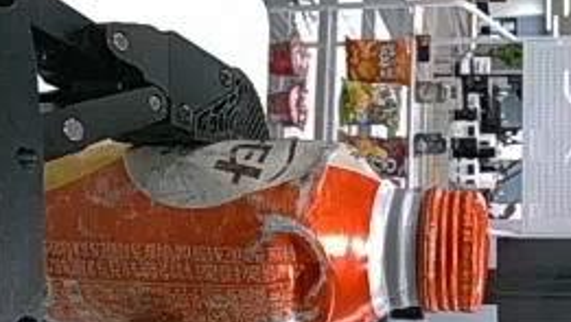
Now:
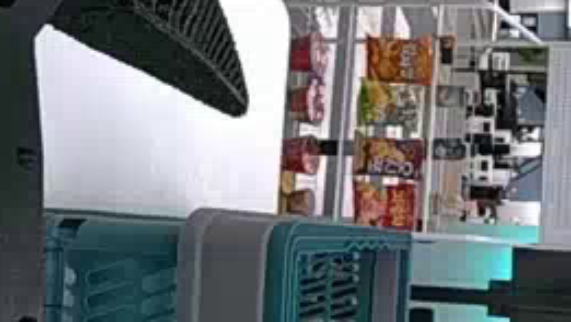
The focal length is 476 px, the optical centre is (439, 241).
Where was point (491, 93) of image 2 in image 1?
[474, 97]
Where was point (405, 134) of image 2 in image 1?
[388, 133]
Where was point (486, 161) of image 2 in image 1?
[472, 164]
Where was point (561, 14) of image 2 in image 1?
[539, 18]
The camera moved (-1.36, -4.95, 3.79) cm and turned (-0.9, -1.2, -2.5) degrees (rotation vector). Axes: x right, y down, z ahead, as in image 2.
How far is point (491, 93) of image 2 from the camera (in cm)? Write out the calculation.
Same point in image 1: (474, 97)
Lens distortion: small
With the camera's turn undone = (474, 97) rotated by (0.9, 1.2, 2.5) degrees = (491, 90)
Parallax in y = 90 − 93 = -3 px, too small to triangulate
Depth by eye ≈ 685.3 cm
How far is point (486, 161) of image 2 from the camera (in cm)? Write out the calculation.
Same point in image 1: (472, 164)
Lens distortion: small
With the camera's turn undone = (472, 164) rotated by (0.9, 1.2, 2.5) degrees = (486, 158)
Parallax in y = 158 − 161 = -3 px, too small to triangulate
Depth by eye ≈ 658.1 cm
